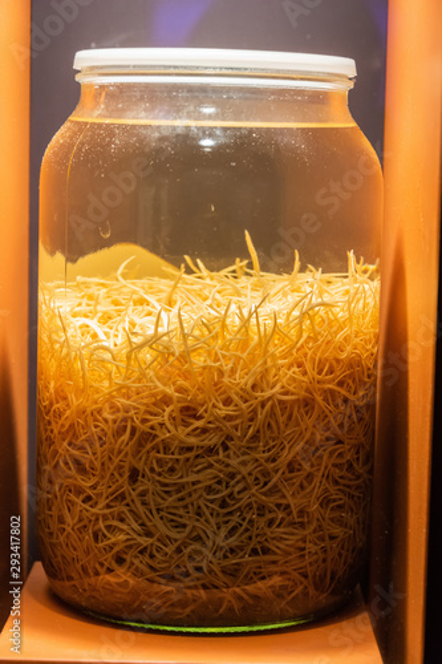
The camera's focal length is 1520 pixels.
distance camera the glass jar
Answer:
about 641 millimeters
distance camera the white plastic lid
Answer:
about 638 millimeters
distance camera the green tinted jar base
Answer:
about 660 millimeters
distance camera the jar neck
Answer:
about 654 millimeters
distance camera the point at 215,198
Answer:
about 647 millimeters
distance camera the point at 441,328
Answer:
about 592 millimeters
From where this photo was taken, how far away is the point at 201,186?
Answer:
about 645 millimeters
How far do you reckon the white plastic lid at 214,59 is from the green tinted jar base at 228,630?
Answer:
about 244 millimeters
